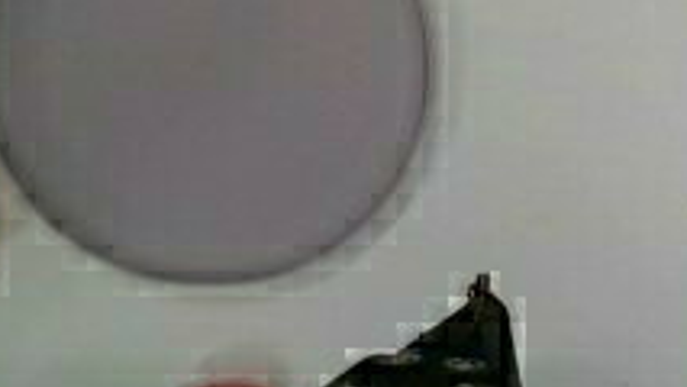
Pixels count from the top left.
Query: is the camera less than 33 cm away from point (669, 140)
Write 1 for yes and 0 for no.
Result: 0
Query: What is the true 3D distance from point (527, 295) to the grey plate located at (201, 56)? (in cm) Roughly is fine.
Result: I'd say 20 cm.
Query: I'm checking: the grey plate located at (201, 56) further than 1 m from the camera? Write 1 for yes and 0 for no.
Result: 0
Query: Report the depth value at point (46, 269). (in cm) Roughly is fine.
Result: Point (46, 269) sits about 52 cm away.
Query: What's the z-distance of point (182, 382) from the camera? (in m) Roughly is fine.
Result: Its depth is about 0.52 m.
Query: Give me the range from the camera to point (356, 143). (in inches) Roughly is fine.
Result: About 19 in.
